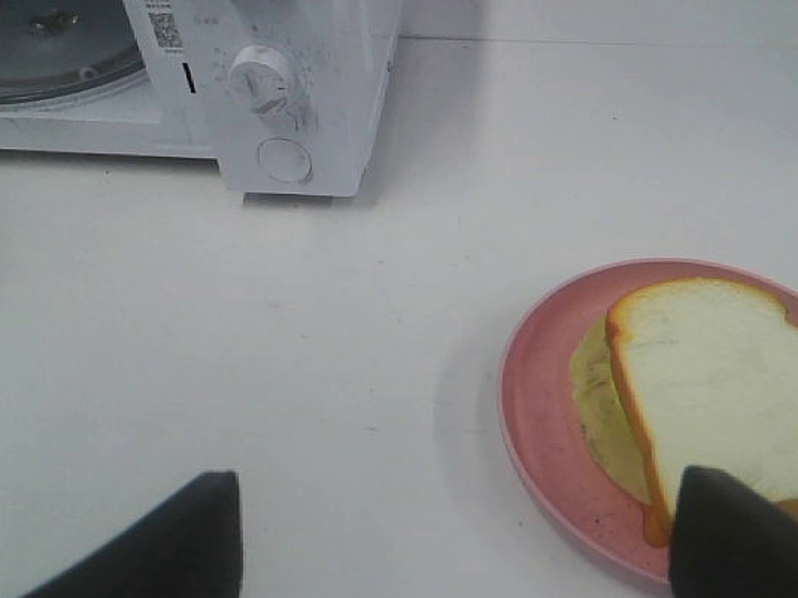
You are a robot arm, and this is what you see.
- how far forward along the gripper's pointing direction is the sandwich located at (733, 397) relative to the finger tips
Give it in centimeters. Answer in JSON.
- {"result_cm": 22.7}
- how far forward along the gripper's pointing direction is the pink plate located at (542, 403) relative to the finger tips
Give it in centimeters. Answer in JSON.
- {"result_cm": 27.3}
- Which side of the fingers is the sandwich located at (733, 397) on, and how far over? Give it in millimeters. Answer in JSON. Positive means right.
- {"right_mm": 139}
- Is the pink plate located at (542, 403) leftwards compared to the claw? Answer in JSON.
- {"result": false}
